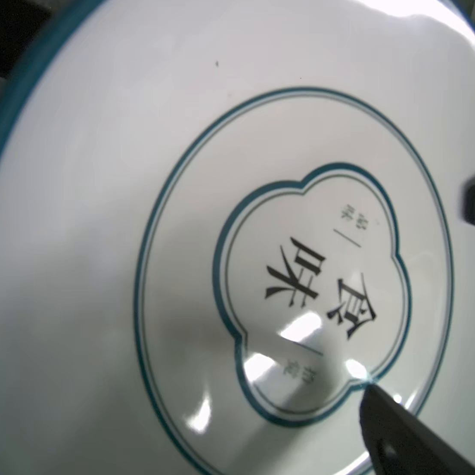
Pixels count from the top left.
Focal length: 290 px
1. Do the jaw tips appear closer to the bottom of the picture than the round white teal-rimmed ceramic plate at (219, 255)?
yes
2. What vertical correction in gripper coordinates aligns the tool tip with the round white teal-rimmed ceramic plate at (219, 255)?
3.9 cm up
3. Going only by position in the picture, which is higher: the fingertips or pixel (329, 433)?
the fingertips
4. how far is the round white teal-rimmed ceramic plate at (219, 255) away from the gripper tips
4.3 cm
